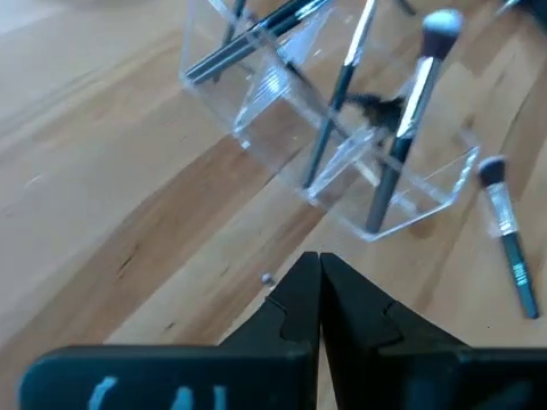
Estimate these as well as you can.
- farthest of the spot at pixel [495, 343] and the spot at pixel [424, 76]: the spot at pixel [495, 343]
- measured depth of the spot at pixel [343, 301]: 3.0 inches
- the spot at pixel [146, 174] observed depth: 9.0 inches
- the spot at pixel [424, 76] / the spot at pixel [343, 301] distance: 6.9 inches
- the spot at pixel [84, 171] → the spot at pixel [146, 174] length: 1.3 inches
